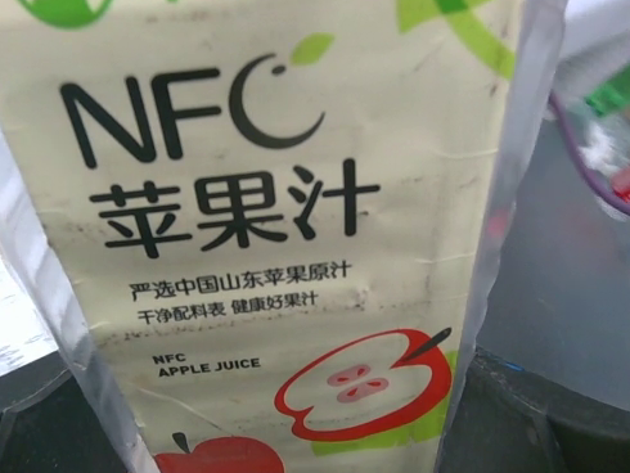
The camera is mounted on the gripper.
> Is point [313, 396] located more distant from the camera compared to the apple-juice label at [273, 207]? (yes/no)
yes
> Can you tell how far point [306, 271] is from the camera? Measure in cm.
roughly 6.3 cm
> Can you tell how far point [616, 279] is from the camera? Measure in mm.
roughly 633 mm
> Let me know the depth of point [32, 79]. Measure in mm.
roughly 46 mm
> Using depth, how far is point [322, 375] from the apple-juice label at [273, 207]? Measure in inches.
roughly 1.2 in
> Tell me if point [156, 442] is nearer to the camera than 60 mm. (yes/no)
no
